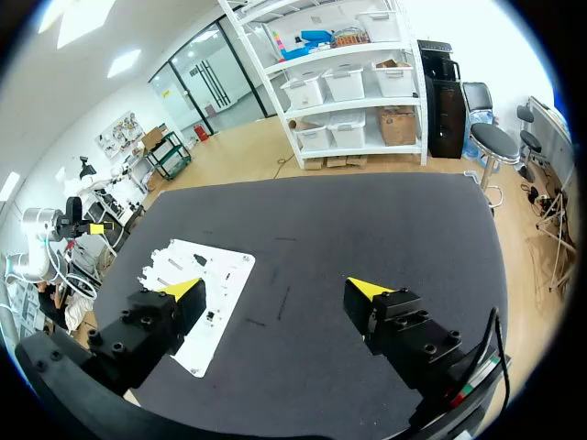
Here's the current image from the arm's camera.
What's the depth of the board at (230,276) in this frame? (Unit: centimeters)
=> 34.3 cm.
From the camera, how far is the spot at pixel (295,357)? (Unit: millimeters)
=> 215 mm.
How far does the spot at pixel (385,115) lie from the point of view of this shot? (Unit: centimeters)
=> 107.2 cm.
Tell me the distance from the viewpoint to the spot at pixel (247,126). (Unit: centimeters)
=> 305.7 cm.
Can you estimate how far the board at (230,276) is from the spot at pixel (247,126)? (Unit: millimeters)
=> 3209 mm.
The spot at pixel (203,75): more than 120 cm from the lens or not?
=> Yep.
